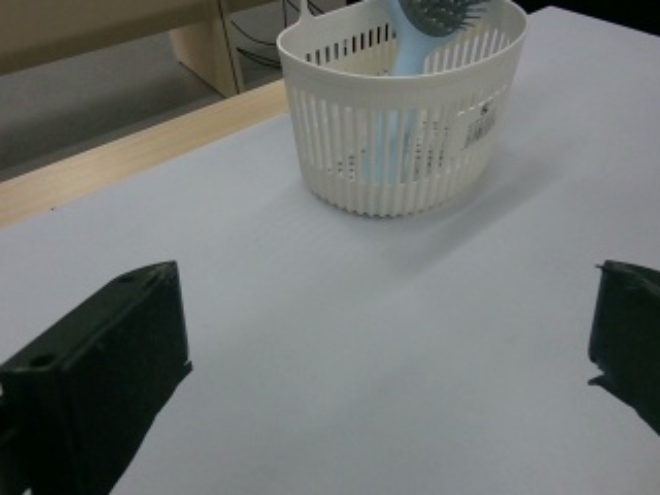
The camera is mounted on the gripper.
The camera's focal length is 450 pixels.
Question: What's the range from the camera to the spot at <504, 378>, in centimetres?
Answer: 21.7cm

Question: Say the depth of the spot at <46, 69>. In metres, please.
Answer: 2.127m

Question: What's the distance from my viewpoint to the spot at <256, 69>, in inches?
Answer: 78.6in

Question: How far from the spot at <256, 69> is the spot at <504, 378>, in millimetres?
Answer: 2017mm

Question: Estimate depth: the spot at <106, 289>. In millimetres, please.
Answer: 83mm

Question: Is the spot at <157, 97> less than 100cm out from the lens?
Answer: no

